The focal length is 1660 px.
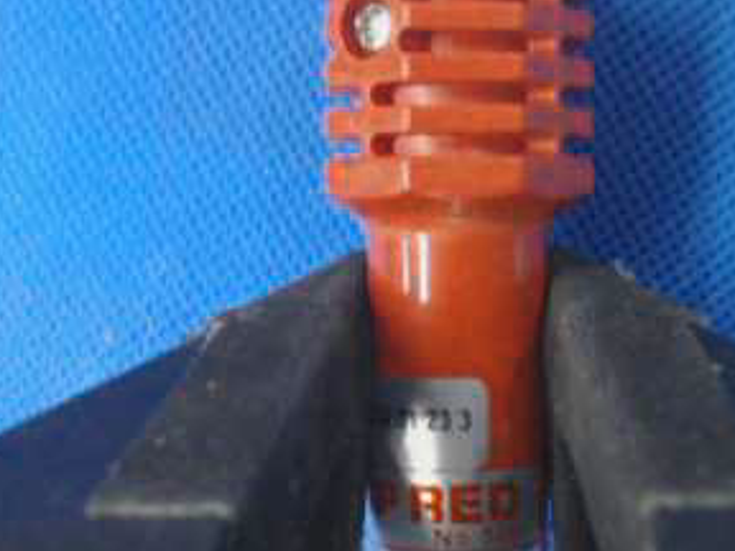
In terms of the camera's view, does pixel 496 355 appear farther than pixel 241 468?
Yes

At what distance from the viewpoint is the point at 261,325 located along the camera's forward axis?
12.7 cm

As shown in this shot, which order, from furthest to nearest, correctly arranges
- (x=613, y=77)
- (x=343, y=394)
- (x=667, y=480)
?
(x=613, y=77), (x=343, y=394), (x=667, y=480)

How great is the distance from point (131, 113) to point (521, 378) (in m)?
0.05

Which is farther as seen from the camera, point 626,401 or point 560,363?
point 560,363

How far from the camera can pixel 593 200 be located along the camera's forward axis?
167mm

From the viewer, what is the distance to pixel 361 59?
147 mm

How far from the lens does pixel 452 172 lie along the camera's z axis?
14.1 centimetres

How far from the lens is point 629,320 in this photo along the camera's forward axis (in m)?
0.13

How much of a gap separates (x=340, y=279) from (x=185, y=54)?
0.113ft

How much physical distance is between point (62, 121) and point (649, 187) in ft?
0.20

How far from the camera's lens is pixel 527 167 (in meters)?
0.14

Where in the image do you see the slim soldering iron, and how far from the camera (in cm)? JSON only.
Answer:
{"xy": [452, 264], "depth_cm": 14.6}

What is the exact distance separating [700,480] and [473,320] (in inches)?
2.24

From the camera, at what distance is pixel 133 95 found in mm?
168

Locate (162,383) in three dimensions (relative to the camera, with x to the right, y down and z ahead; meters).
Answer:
(-0.014, 0.007, 0.112)

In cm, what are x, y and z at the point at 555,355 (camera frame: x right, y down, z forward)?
(1.6, 0.7, 14.1)

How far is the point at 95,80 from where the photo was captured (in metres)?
0.17
